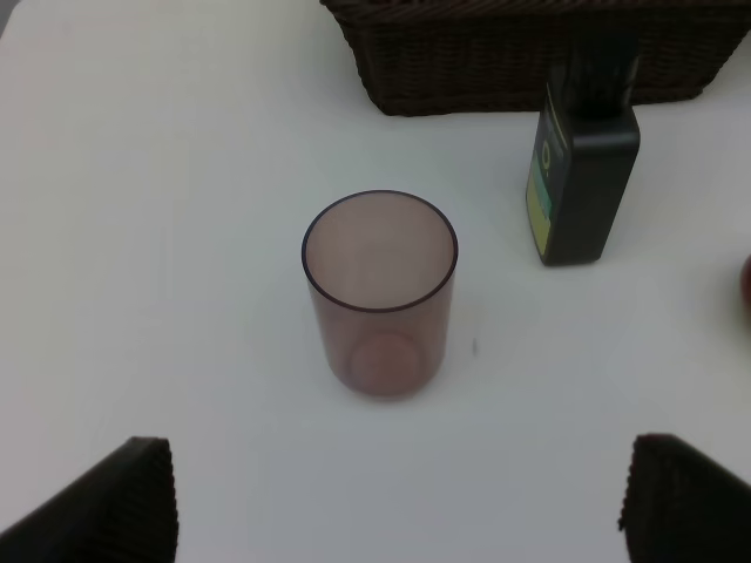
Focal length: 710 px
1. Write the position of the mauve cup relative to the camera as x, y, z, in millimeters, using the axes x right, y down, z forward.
(-1, -19, 362)
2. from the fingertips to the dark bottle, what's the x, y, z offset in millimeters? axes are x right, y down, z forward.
(100, -108, 234)
